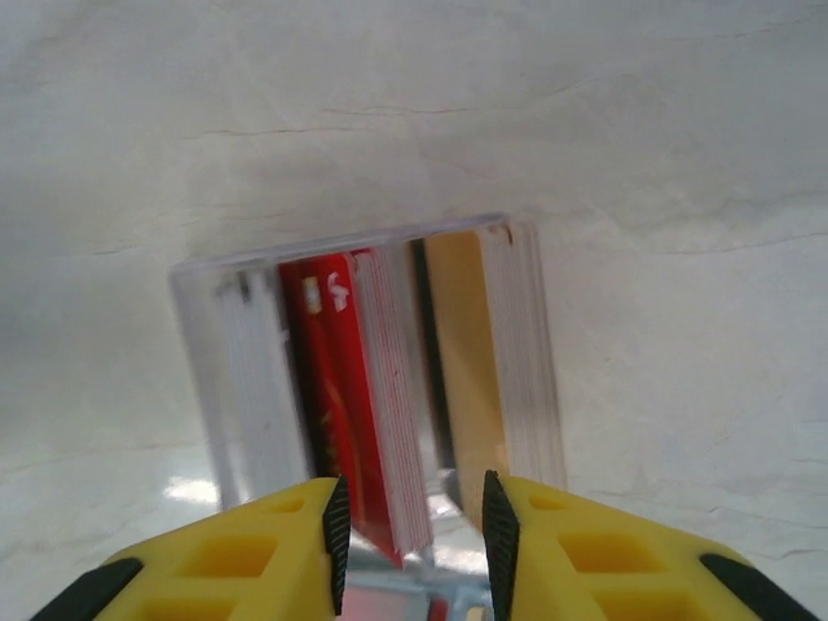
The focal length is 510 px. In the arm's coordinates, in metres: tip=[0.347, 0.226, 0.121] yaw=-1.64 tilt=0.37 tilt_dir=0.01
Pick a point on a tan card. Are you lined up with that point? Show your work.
Tan card: pixel (459, 349)
Spot straight below the gripper: (420, 425)
Offset right in the image ≈ 0.011 m
Offset up in the image ≈ 0.022 m
Image right, in the arm's axes = (cos(yaw), sin(yaw)) = (cos(-1.64), sin(-1.64)) = (-0.069, -0.998)
Image up, in the arm's axes = (-sin(yaw), cos(yaw)) = (0.998, -0.069)
Move = offset right · image right + offset up · image up = 0.011 · (-0.069, -0.998) + 0.022 · (0.998, -0.069) = (0.021, -0.012) m
Target = tip + move = (0.347, 0.226) + (0.021, -0.012) = (0.368, 0.214) m
Length of the move = √(0.021² + (-0.012)²) = 0.024 m
Lined up (within 0.02 m)? 0.024 ≥ 0.02, so no
